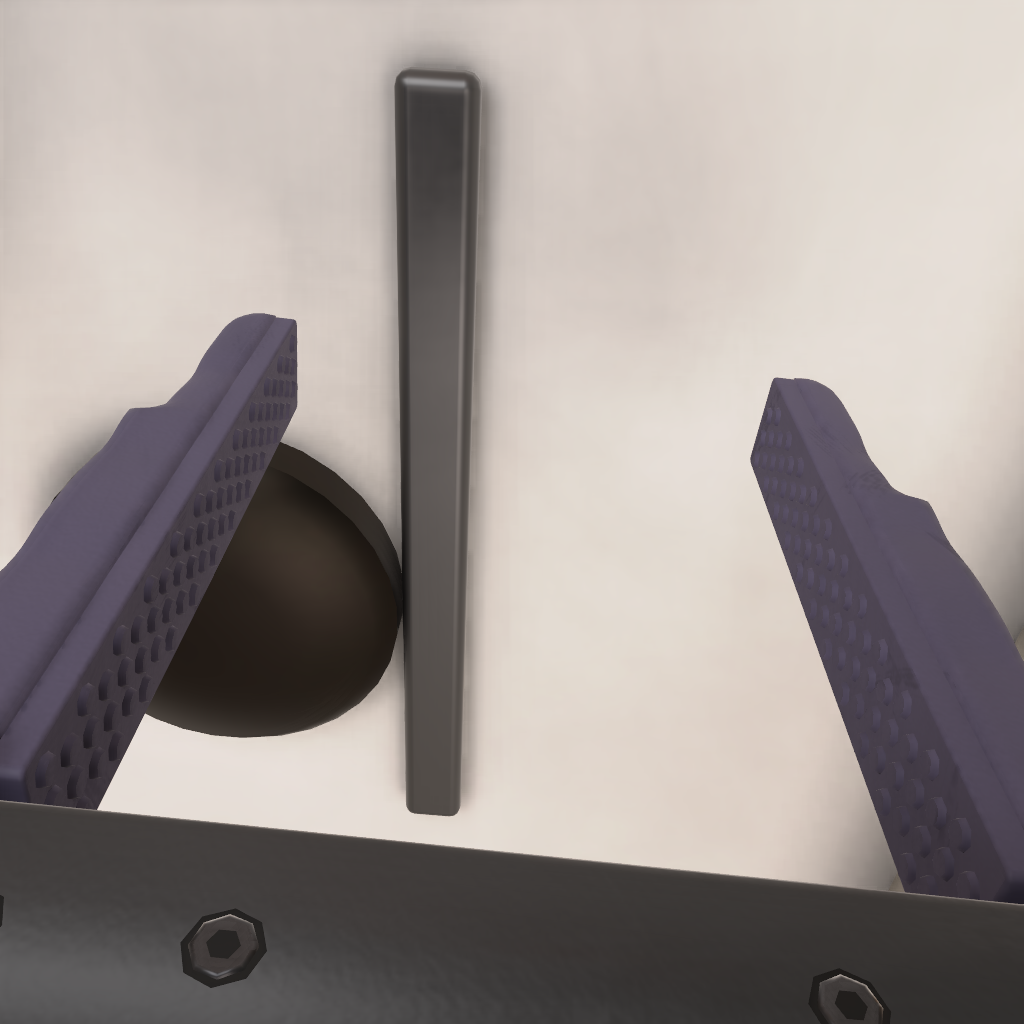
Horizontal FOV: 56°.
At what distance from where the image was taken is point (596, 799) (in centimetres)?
28.2

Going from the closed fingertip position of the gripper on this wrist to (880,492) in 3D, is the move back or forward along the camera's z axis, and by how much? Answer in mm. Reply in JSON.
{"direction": "back", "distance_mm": 36}

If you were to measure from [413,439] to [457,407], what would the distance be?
1.3cm

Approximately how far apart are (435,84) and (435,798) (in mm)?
189

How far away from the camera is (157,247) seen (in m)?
0.199

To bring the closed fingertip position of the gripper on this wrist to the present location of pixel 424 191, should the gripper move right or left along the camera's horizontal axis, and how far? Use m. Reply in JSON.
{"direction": "left", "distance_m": 0.020}

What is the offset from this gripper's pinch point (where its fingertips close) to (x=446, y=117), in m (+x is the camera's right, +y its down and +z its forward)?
(-0.015, -0.051, 0.008)

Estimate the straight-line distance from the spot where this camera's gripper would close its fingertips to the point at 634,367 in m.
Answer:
0.048

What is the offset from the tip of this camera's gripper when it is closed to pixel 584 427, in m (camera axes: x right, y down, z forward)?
(0.013, 0.002, 0.049)

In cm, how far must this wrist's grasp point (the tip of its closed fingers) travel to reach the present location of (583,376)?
4.5

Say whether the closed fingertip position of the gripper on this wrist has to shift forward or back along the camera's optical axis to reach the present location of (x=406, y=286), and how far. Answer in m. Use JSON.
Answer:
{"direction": "forward", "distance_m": 0.026}

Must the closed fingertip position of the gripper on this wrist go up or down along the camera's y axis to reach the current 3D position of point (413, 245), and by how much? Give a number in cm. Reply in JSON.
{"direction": "up", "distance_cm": 3.1}

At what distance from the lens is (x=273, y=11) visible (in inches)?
6.86

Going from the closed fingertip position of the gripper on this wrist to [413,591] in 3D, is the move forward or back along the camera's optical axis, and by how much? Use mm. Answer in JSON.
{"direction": "forward", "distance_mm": 67}

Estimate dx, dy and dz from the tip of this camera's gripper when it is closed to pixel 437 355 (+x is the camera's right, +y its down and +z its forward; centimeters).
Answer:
(-1.9, -1.2, 3.3)

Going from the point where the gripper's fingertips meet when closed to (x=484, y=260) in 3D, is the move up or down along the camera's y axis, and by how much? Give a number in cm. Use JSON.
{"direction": "up", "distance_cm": 3.1}

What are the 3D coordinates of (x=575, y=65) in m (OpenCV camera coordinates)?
(0.012, -0.082, 0.176)

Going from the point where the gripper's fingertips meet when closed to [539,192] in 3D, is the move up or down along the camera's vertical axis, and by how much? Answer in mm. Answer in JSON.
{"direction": "up", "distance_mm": 42}

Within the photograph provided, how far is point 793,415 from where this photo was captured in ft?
0.495
